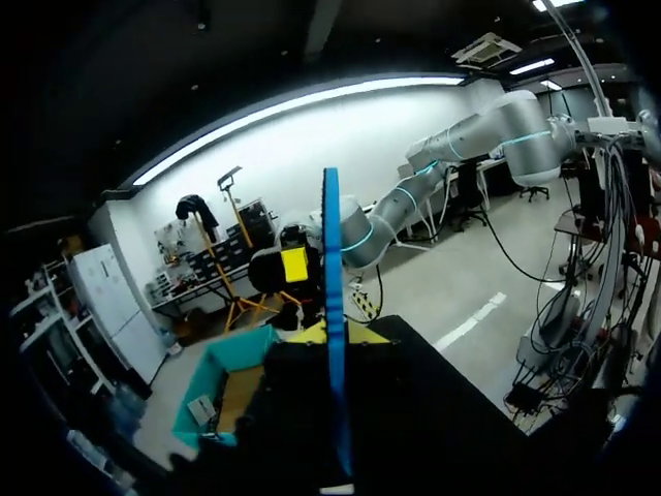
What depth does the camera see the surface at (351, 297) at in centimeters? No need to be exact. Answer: 244
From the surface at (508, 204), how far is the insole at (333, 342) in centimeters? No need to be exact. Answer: 428
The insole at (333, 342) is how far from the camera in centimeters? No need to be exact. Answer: 8
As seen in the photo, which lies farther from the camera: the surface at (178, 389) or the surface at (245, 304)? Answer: surface at (245, 304)
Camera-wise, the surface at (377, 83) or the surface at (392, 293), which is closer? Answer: surface at (392, 293)
